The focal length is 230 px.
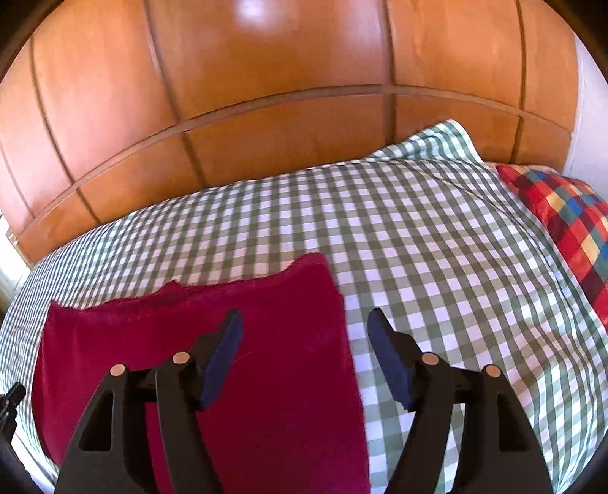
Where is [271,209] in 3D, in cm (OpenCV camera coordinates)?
(-5.4, -6.4, 35.3)

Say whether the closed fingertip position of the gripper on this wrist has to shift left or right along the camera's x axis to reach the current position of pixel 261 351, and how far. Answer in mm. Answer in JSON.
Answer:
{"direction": "left", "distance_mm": 40}

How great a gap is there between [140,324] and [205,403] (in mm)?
214

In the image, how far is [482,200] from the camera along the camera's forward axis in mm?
307

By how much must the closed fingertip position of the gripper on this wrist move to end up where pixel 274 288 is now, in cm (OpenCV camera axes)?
(-3.1, -0.1, 8.8)

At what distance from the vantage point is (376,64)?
304 millimetres

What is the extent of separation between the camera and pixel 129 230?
0.381 m

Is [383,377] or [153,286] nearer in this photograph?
[383,377]

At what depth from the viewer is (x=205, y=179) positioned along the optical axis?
18.23 inches

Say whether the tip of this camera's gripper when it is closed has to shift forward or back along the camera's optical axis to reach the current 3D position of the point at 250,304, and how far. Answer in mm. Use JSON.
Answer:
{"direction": "forward", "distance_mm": 81}

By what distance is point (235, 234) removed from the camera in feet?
1.070

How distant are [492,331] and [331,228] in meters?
0.241

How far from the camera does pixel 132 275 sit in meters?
0.299

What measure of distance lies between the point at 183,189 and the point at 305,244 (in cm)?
35.7

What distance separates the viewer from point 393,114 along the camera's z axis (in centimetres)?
39.0

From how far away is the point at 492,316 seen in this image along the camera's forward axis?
189 mm

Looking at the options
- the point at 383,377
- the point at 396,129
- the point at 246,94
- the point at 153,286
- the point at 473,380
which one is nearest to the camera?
the point at 473,380

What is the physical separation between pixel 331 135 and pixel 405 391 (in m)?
0.452

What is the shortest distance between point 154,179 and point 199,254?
0.293 m

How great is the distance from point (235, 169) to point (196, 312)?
34.4 centimetres

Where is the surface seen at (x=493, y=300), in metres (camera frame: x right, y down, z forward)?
(0.218, 0.059, 0.201)

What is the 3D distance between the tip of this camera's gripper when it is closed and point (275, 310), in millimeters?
84

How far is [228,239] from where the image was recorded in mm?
322

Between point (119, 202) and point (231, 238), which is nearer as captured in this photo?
point (231, 238)

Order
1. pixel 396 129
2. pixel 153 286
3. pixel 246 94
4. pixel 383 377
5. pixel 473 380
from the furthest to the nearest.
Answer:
pixel 396 129, pixel 246 94, pixel 153 286, pixel 383 377, pixel 473 380

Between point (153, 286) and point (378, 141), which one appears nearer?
point (153, 286)

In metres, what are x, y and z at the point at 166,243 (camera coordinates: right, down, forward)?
(-0.233, -0.011, 0.336)
